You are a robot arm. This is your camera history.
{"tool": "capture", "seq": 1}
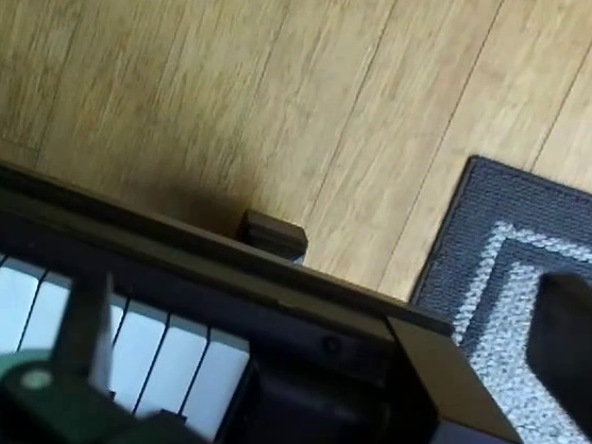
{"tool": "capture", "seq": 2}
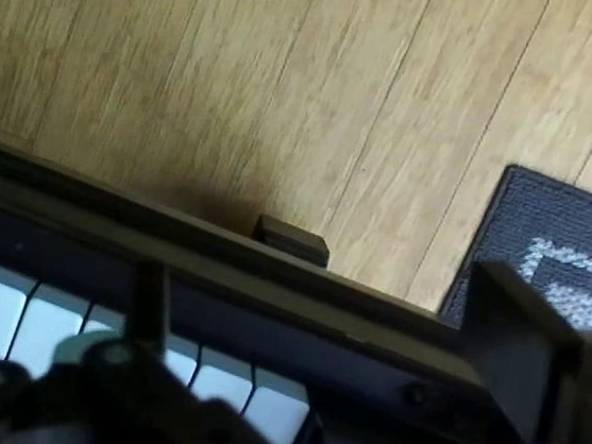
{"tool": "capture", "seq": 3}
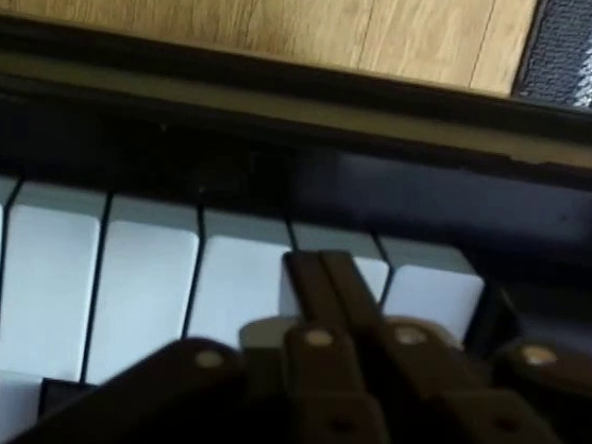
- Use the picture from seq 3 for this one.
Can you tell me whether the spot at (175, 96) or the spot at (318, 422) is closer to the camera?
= spot at (318, 422)
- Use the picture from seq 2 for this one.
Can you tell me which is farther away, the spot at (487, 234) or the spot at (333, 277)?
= spot at (487, 234)
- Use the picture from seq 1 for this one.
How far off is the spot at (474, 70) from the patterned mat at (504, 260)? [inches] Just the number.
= 11.0
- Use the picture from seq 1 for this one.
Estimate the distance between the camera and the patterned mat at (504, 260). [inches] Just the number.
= 47.1
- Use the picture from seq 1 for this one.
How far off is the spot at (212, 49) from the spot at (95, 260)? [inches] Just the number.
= 28.7
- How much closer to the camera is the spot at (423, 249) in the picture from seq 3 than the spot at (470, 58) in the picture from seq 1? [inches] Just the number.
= 36.0
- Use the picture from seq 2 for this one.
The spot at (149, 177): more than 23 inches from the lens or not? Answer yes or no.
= Yes
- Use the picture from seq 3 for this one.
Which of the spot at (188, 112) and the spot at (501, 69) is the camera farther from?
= spot at (501, 69)
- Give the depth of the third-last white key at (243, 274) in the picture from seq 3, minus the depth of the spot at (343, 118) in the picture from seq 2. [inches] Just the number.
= -32.9
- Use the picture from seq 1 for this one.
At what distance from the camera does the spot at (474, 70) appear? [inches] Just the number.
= 44.4
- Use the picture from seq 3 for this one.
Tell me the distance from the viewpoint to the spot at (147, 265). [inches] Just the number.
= 7.3
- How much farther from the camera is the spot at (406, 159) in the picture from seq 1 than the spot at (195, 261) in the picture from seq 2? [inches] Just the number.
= 32.2
